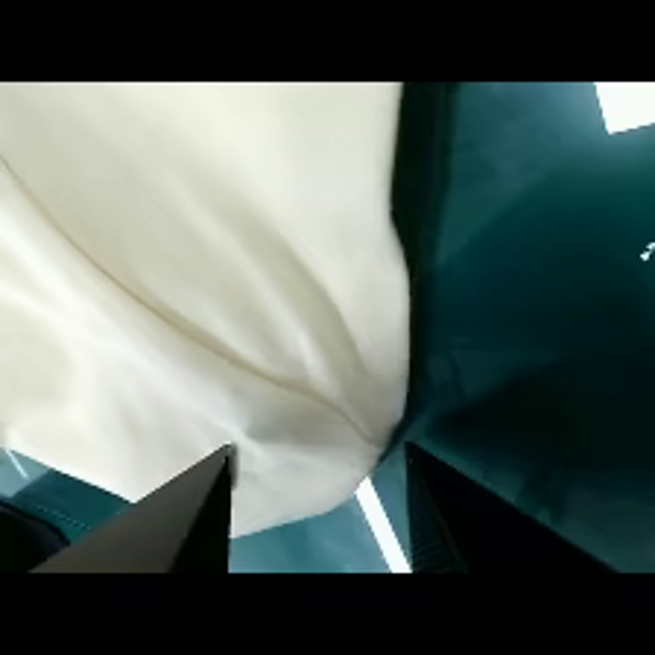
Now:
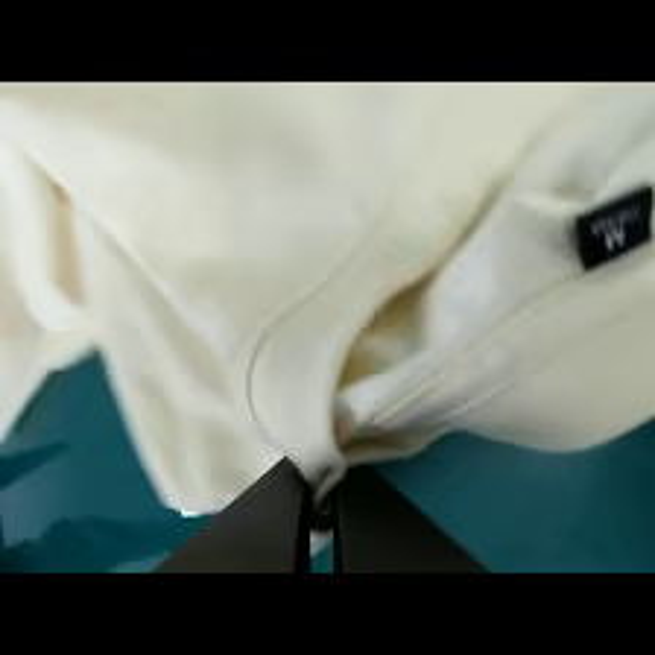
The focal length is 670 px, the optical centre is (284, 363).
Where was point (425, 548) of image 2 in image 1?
on the gripper
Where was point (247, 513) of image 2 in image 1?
on the gripper
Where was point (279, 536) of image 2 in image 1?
on the gripper
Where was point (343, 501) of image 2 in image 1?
on the gripper
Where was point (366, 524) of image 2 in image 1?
on the gripper
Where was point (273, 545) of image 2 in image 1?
on the gripper
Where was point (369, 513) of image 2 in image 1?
on the gripper
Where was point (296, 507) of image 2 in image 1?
on the gripper
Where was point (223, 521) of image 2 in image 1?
on the gripper
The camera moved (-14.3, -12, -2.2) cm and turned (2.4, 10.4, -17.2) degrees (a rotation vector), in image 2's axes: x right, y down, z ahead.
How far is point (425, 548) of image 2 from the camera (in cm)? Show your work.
Same point in image 1: it moves with the camera, so can't triangulate
Depth ≈ 11.0 cm
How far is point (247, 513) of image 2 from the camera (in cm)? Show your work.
Same point in image 1: it moves with the camera, so can't triangulate
Depth ≈ 12.4 cm
